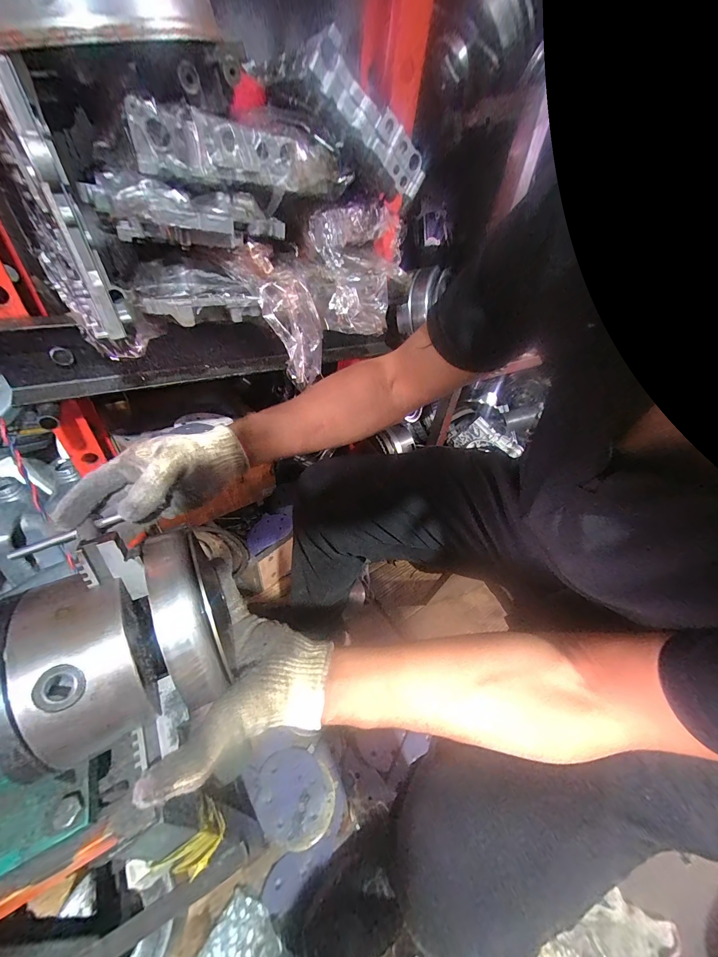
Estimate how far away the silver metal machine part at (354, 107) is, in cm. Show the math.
Edge pixels: (314, 48), (415, 196)
Real span ~ 21.8 cm
Span in pixels = sqrt((415 - 314)**2 + (196 - 48)**2) = 179 px
Focal length ~ 330 px
Distance = focal length * real span / span in pixels = 330 * 21.8 / 179 = 40.2 cm
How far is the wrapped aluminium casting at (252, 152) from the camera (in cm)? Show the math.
Edge pixels: (129, 134), (352, 176)
Real span ~ 26.7 cm
Span in pixels = sqrt((352 - 129)**2 + (176 - 134)**2) = 227 px
Distance = focal length * real span / span in pixels = 330 * 26.7 / 227 = 38.8 cm
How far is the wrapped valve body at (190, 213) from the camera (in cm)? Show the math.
Edge pixels: (84, 203), (280, 220)
Real span ~ 22.5 cm
Span in pixels = sqrt((280 - 84)**2 + (220 - 203)**2) = 197 px
Distance = focal length * real span / span in pixels = 330 * 22.5 / 197 = 37.7 cm
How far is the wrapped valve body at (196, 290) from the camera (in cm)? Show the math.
Edge pixels: (132, 283), (261, 314)
Real span ~ 16.3 cm
Span in pixels = sqrt((261 - 132)**2 + (314 - 283)**2) = 133 px
Distance = focal length * real span / span in pixels = 330 * 16.3 / 133 = 40.4 cm
